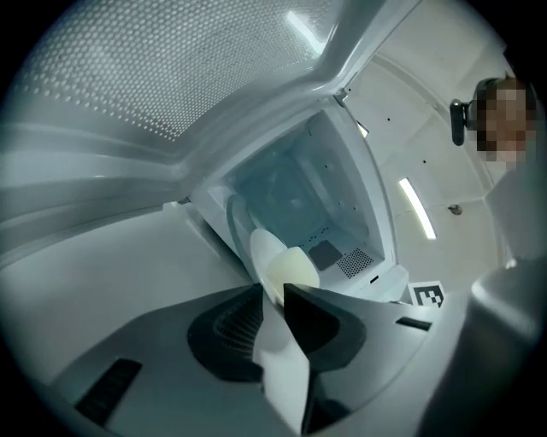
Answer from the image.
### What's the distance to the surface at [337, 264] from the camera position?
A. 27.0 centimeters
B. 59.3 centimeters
A. 27.0 centimeters

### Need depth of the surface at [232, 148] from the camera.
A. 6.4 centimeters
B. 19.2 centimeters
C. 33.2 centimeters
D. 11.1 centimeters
D. 11.1 centimeters

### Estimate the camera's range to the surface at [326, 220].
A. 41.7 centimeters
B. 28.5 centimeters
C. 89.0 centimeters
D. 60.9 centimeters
A. 41.7 centimeters

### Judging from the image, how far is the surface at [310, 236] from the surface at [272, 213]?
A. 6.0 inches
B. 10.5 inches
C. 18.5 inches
A. 6.0 inches

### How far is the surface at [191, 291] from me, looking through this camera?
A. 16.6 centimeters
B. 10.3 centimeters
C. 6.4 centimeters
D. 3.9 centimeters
B. 10.3 centimeters

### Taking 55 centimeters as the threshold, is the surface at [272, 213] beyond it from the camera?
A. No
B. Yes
A. No

